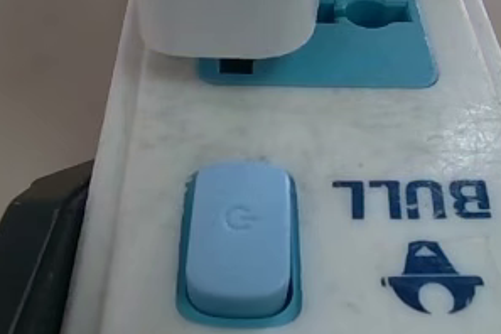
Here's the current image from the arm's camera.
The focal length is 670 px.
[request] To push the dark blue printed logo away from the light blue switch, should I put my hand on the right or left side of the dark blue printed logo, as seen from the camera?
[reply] Left
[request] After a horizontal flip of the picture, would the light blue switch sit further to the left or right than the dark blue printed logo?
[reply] Right
